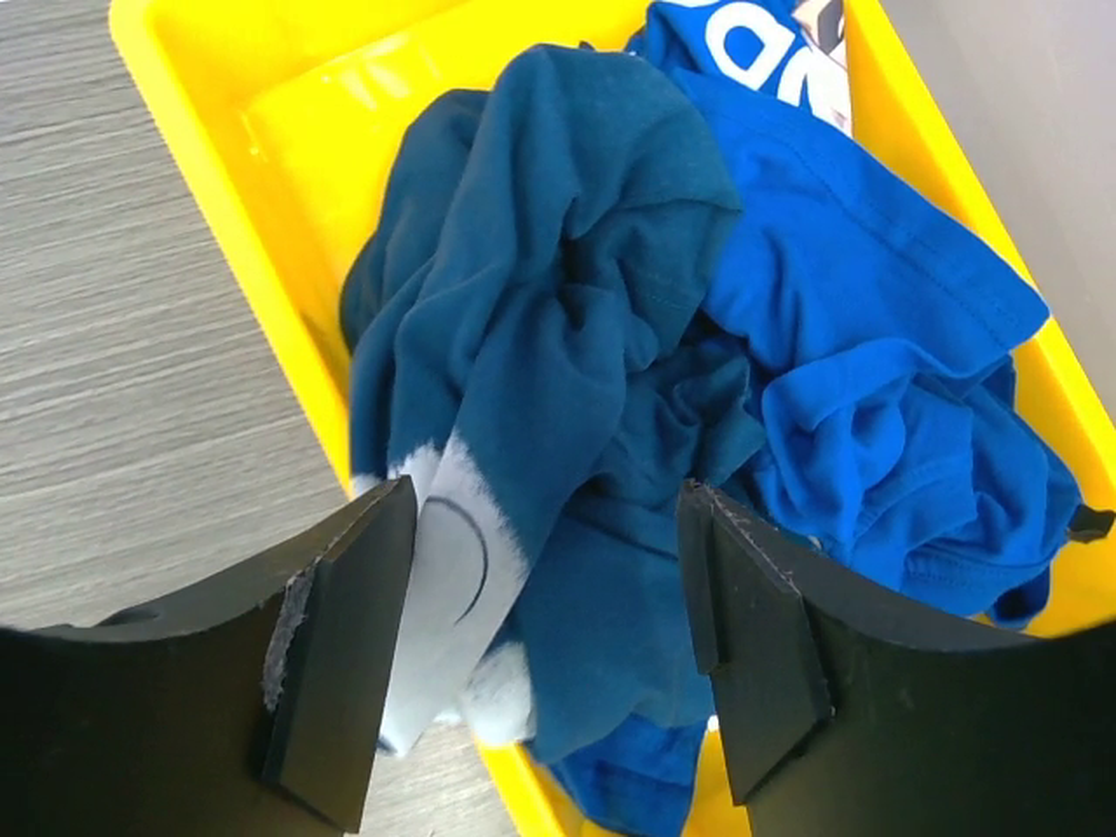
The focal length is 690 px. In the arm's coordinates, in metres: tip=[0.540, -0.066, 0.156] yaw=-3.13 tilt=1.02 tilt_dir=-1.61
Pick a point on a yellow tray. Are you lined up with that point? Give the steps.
Yellow tray: pixel (285, 100)
Where the gripper would land if it went straight down: (546, 501)
Error right in the picture ~ -0.104 m
Error up in the picture ~ 0.165 m
Picture right, in the arm's axes = (cos(yaw), sin(yaw)) = (cos(-3.13), sin(-3.13)) = (-1.000, -0.012)
Picture up, in the arm's axes = (-sin(yaw), cos(yaw)) = (0.012, -1.000)
Move = error right * picture right + error up * picture up = -0.104 * (-1.000, -0.012) + 0.165 * (0.012, -1.000) = (0.106, -0.164) m
Goal = tip + move = (0.540, -0.066) + (0.106, -0.164) = (0.646, -0.230) m
Length of the move = sqrt(0.106**2 + (-0.164)**2) = 0.195 m
Lined up (within 0.02 m)? 0.195 >= 0.02, so no
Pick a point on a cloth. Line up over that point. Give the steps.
Cloth: pixel (536, 262)
Where the gripper would land if it went straight down: (546, 501)
Error right in the picture ~ -0.002 m
Error up in the picture ~ 0.067 m
Picture right, in the arm's axes = (cos(yaw), sin(yaw)) = (cos(-3.13), sin(-3.13)) = (-1.000, -0.012)
Picture up, in the arm's axes = (-sin(yaw), cos(yaw)) = (0.012, -1.000)
Move = error right * picture right + error up * picture up = -0.002 * (-1.000, -0.012) + 0.067 * (0.012, -1.000) = (0.003, -0.067) m
Goal = tip + move = (0.540, -0.066) + (0.003, -0.067) = (0.543, -0.133) m
Length of the move = sqrt(0.003**2 + (-0.067)**2) = 0.067 m
Lined up before the move (within 0.02 m)? 0.067 >= 0.02, so no
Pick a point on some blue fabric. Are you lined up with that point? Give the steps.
Blue fabric: pixel (630, 780)
Where the gripper would land if it went straight down: (546, 501)
Error right in the picture ~ 0.039 m
Error up in the picture ~ -0.100 m
Picture right, in the arm's axes = (cos(yaw), sin(yaw)) = (cos(-3.13), sin(-3.13)) = (-1.000, -0.012)
Picture up, in the arm's axes = (-sin(yaw), cos(yaw)) = (0.012, -1.000)
Move = error right * picture right + error up * picture up = 0.039 * (-1.000, -0.012) + (-0.100) * (0.012, -1.000) = (-0.040, 0.100) m
Goal = tip + move = (0.540, -0.066) + (-0.040, 0.100) = (0.500, 0.034) m
Length of the move = sqrt((-0.040)**2 + 0.100**2) = 0.108 m
Lined up (within 0.02 m)? 0.108 >= 0.02, so no
